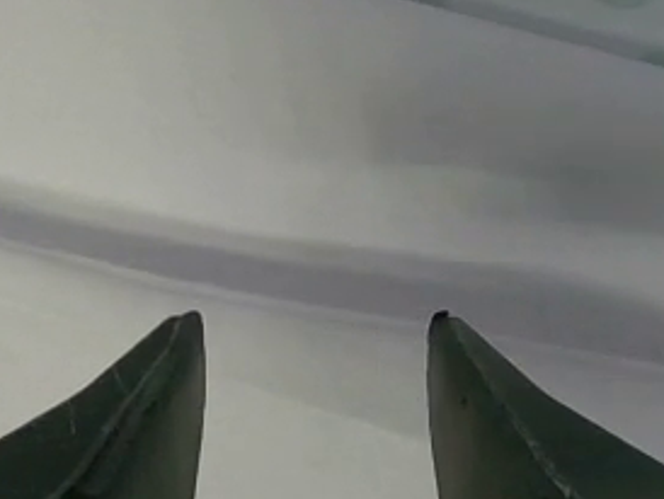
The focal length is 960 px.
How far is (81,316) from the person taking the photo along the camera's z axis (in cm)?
23.0

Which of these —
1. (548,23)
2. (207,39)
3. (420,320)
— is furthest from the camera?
(420,320)

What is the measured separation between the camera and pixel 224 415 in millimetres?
232

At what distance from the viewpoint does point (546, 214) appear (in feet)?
0.560

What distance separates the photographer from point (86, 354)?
0.780 ft

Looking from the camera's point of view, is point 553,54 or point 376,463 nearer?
point 553,54

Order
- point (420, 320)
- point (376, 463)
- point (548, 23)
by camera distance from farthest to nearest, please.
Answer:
point (376, 463) → point (420, 320) → point (548, 23)

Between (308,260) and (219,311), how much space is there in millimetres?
29

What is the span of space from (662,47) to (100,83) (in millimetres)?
106

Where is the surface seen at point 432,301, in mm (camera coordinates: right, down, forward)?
(20, 10, 190)

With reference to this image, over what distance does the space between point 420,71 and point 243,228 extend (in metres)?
0.054

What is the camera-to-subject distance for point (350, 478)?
22.9 centimetres

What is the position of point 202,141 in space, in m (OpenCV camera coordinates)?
(-0.026, -0.021, 0.188)

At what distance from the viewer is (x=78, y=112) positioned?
19.5cm

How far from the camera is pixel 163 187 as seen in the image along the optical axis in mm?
198

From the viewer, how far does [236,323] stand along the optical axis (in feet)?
0.699

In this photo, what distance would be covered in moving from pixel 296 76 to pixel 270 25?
0.010 metres

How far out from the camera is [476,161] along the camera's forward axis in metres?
0.170

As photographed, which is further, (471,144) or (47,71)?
(47,71)

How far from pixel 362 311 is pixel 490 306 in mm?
28

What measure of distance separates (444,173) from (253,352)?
69 millimetres

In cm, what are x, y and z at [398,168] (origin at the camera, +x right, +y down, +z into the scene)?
(1.2, -1.5, 17.6)
